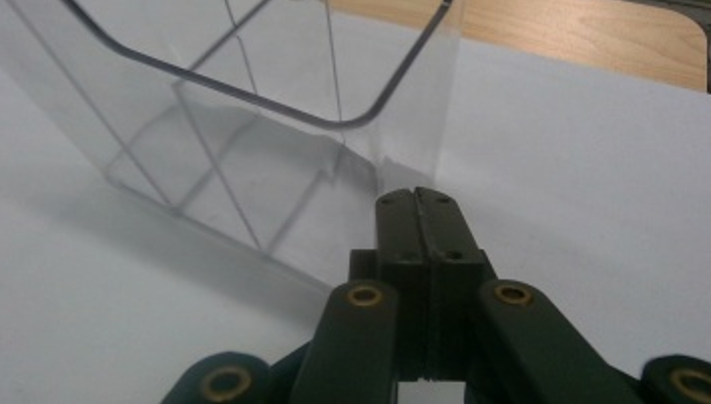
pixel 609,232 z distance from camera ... 0.154 meters.
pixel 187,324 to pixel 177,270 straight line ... 0.022 meters.
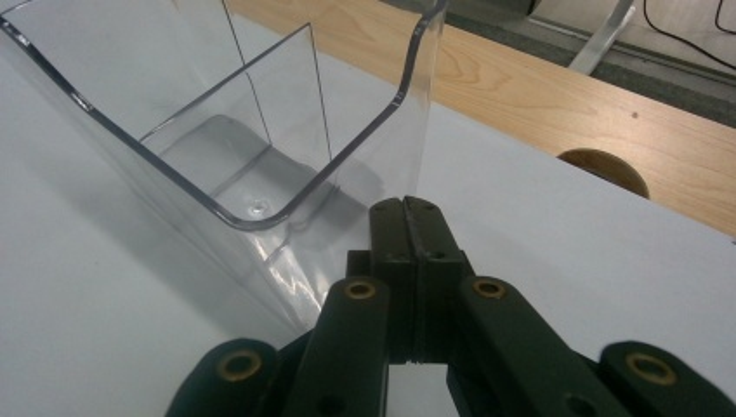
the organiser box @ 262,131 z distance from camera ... 0.199 meters.
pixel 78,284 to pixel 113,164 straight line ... 0.054 meters.
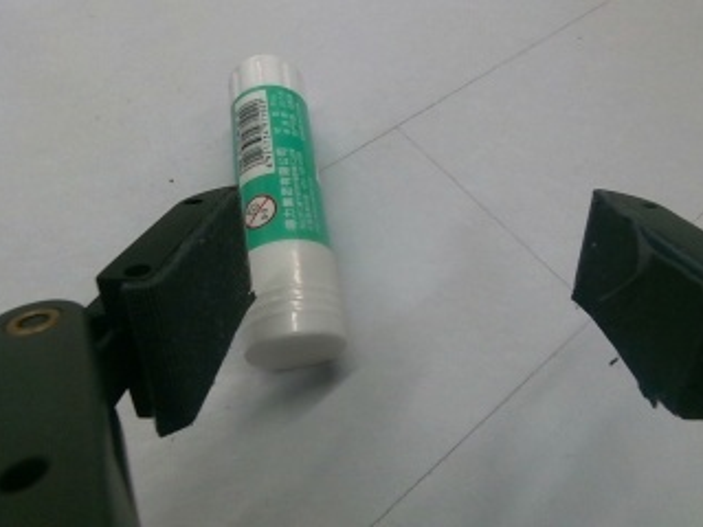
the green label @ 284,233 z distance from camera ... 0.121 meters.
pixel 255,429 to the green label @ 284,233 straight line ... 0.050 meters.
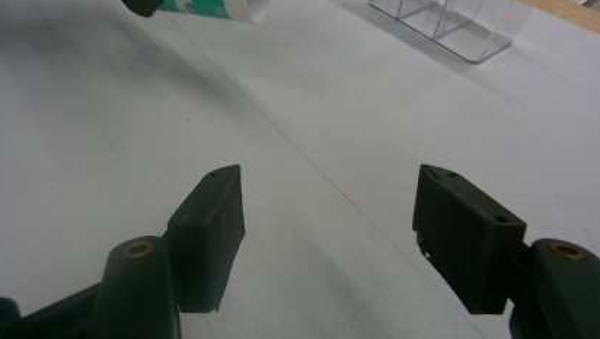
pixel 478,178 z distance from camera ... 0.188 meters.
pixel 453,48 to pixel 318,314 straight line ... 0.239 meters.
